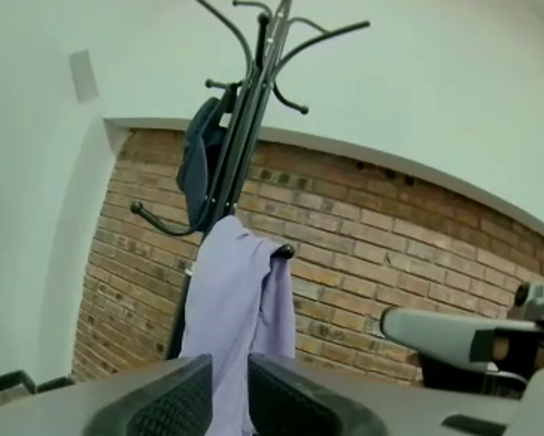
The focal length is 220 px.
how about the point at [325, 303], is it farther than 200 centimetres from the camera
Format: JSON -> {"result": false}
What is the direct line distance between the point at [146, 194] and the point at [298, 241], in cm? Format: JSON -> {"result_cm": 64.6}
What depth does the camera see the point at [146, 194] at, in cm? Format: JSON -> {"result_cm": 85.5}
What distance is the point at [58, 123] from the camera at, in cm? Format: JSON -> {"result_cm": 66.9}
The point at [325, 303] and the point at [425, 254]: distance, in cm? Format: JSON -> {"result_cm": 38.8}
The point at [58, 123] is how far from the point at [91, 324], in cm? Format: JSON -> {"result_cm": 93.5}
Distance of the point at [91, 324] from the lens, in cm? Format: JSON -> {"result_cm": 75.1}
